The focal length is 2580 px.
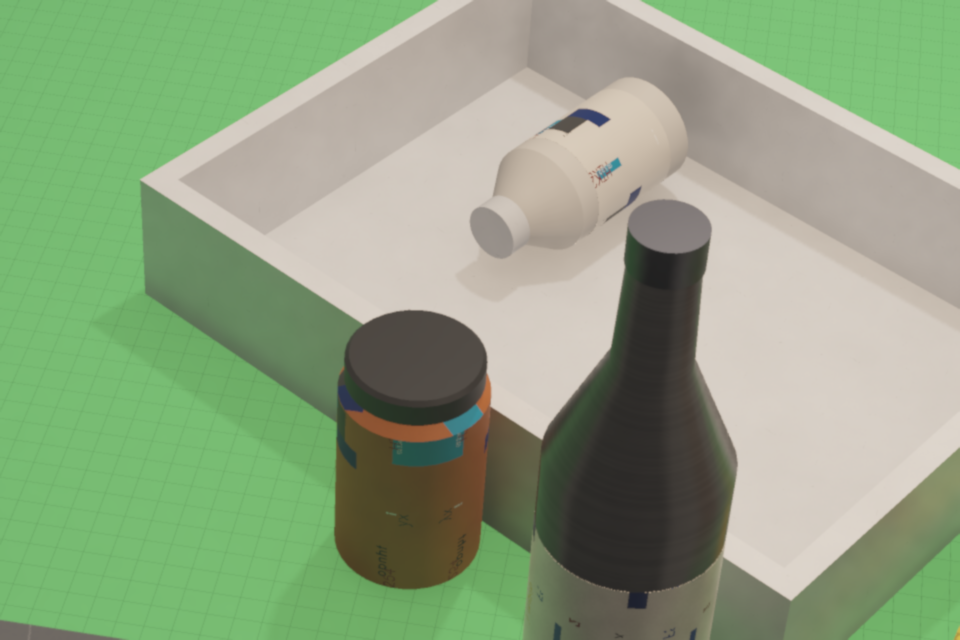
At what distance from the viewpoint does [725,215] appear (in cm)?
139.3

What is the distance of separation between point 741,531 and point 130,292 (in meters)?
0.342

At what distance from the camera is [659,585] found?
3.234ft

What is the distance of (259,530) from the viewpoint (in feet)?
3.956

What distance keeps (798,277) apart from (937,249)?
0.074 metres

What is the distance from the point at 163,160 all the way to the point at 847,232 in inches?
14.67

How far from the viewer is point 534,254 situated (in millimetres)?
1361

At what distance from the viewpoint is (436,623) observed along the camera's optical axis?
3.834 ft

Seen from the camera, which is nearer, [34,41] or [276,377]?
[276,377]

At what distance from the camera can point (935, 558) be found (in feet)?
3.988

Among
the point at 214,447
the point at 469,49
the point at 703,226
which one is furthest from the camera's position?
the point at 469,49

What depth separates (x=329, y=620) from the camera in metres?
1.167

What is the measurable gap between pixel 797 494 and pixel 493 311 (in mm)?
191

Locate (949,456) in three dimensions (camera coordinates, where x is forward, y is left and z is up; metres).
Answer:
(1.160, -0.211, -0.061)

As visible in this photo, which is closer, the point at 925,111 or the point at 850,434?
the point at 850,434

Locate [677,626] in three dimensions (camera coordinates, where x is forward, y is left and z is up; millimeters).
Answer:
(1007, -77, -120)

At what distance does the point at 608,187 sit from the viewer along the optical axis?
1.340 m

